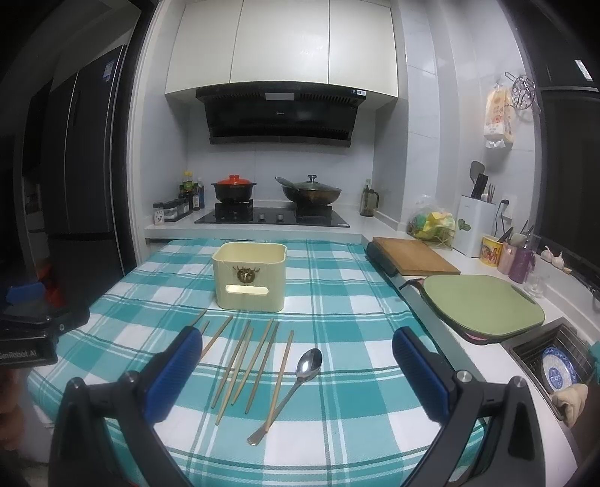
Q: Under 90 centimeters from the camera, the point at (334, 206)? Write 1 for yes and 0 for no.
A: 0
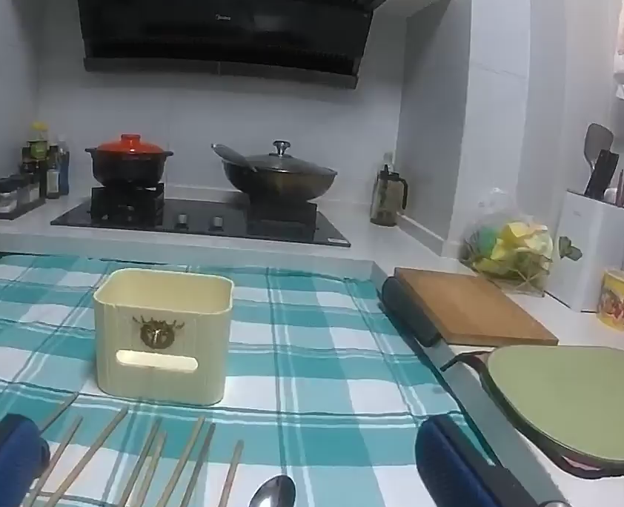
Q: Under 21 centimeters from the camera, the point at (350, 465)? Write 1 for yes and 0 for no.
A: 0
